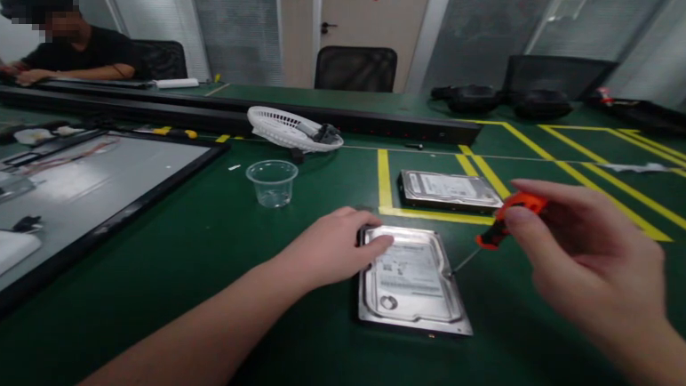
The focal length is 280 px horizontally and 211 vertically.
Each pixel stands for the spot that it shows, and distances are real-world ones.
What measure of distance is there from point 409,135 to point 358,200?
1.063 ft

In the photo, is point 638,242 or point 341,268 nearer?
point 638,242

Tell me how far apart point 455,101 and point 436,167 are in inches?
17.28

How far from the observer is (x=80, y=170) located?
0.457m

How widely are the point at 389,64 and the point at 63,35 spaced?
1.597 meters

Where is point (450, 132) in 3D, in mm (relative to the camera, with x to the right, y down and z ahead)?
(253, -192, 664)

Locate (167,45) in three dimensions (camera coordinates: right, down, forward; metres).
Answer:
(-1.045, -1.162, 1.419)

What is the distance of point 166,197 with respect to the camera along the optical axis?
16.53 inches

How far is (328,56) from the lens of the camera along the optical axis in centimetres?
145.9

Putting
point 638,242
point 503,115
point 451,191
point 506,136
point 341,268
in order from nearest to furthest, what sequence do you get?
point 638,242, point 341,268, point 451,191, point 506,136, point 503,115

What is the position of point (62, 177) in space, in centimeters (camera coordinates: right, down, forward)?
(-47.8, -3.2, 43.4)

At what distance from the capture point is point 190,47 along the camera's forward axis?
237.3 centimetres

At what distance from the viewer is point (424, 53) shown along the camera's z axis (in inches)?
91.87

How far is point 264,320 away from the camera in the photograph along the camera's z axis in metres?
0.248

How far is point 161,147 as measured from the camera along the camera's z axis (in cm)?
53.8

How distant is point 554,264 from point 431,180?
29.4 cm

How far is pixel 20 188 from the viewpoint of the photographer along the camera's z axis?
1.308ft

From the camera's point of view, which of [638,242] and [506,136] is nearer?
[638,242]

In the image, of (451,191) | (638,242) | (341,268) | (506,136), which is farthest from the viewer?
(506,136)

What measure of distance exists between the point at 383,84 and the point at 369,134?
3.293 feet

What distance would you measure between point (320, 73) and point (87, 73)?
1.102 m

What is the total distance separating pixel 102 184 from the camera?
425 millimetres
